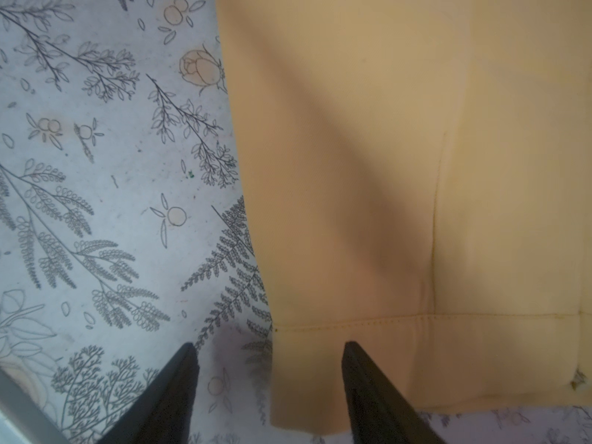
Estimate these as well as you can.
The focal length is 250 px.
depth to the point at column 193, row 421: 4.3 in
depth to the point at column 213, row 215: 4.4 in
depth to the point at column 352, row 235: 4.7 in
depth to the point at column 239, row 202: 4.5 in
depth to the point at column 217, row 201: 4.4 in
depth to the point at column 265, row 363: 4.6 in
